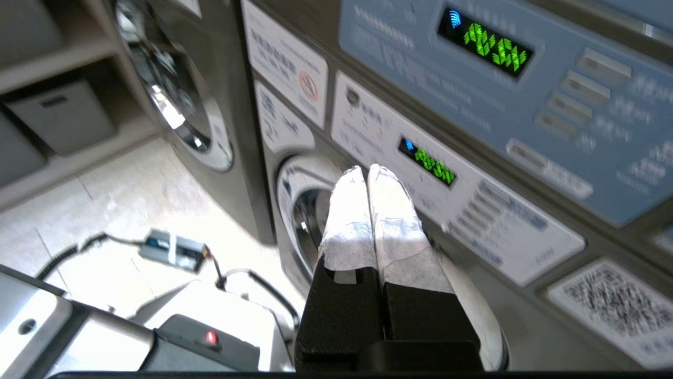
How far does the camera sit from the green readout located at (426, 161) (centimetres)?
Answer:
Around 34.6 cm
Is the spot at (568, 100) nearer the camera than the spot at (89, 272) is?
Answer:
Yes
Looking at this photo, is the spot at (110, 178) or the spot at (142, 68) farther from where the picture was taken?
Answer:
The spot at (110, 178)
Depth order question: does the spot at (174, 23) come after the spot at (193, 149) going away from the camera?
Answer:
No
